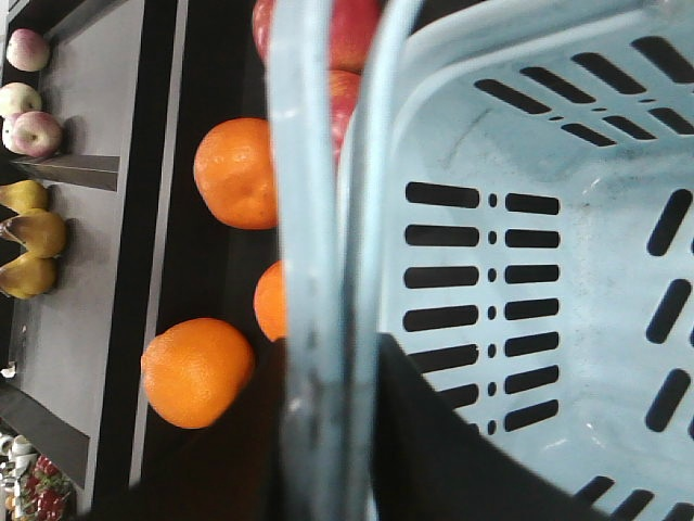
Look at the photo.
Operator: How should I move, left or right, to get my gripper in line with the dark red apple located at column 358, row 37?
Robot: right
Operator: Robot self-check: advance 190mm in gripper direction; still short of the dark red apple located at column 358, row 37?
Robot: yes
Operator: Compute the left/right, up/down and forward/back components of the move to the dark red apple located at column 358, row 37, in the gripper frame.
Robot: right by 20mm, up by 63mm, forward by 288mm
